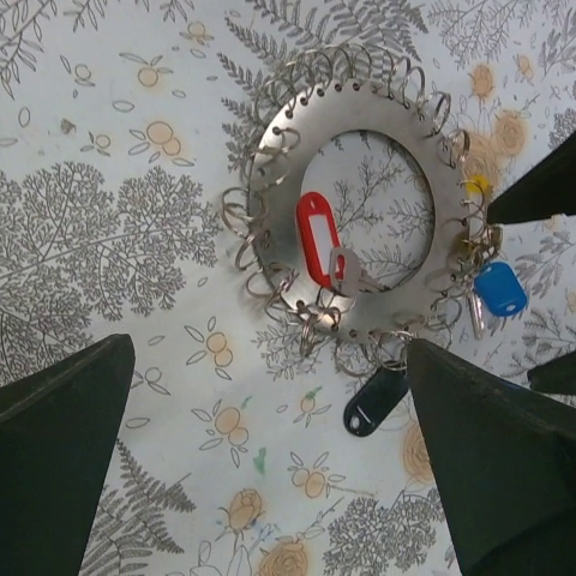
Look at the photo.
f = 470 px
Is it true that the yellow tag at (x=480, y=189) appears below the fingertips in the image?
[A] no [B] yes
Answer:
[A] no
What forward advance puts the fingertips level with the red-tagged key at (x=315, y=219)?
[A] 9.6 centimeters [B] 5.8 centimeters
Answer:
[A] 9.6 centimeters
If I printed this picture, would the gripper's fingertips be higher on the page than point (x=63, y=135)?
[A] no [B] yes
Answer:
[A] no
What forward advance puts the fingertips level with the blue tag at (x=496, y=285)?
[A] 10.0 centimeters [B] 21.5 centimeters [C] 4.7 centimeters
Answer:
[A] 10.0 centimeters
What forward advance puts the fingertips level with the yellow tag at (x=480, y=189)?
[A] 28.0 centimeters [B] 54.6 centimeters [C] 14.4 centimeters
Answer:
[C] 14.4 centimeters
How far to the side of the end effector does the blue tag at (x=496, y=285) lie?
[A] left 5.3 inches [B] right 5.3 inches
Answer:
[B] right 5.3 inches
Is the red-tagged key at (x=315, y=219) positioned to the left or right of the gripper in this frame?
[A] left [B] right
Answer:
[B] right
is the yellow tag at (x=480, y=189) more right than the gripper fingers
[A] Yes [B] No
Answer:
[A] Yes
